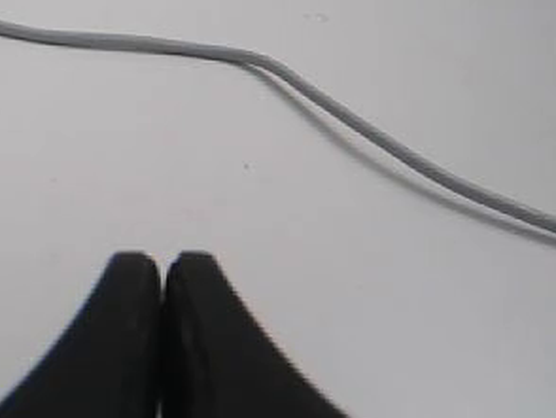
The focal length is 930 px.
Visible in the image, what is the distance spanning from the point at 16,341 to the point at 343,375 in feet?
0.404

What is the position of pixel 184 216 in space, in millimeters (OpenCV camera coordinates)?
(-42, 4, 417)

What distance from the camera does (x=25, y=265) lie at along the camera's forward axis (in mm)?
376

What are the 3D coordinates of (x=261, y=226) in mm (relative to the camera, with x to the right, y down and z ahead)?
(-7, 8, 423)

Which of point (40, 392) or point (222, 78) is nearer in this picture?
point (40, 392)

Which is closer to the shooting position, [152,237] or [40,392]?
[40,392]

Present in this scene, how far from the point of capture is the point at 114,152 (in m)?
0.444

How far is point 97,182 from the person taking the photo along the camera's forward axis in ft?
1.393

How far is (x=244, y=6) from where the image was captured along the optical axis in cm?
58.3

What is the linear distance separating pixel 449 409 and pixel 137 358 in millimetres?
288

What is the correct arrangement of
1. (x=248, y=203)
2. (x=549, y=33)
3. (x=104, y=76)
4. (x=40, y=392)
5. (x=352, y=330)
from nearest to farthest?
(x=40, y=392) < (x=352, y=330) < (x=248, y=203) < (x=104, y=76) < (x=549, y=33)

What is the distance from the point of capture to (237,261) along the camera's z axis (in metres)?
0.402

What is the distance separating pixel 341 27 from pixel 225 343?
50.6 centimetres

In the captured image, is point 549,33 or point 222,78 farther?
point 549,33

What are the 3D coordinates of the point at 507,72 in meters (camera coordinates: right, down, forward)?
(0.134, -0.081, 0.568)

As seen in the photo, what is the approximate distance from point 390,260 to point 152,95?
155mm

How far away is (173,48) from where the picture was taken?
52.5 centimetres

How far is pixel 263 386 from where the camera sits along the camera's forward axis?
8.6cm

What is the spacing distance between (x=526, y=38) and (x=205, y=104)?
232 mm

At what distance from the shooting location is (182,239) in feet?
1.333

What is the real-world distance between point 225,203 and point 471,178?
0.128 metres

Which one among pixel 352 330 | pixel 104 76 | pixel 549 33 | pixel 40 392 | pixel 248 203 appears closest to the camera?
pixel 40 392

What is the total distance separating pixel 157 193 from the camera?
42.7cm
